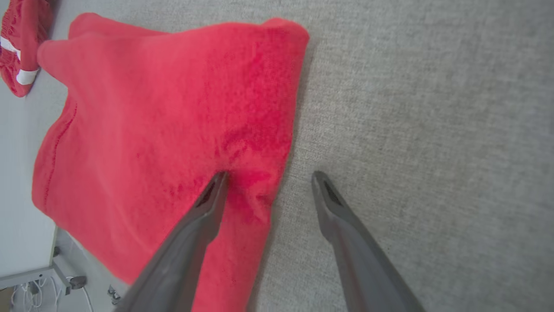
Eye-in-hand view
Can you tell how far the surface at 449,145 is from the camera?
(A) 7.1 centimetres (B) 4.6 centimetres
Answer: A
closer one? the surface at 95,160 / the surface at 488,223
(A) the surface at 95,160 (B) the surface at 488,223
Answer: B
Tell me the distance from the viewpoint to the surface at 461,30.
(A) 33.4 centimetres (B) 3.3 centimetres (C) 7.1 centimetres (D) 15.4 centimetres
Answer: C
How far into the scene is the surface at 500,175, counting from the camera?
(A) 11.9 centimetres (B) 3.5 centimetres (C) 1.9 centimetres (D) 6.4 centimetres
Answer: D
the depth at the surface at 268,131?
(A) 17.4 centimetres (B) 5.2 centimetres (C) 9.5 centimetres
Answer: C
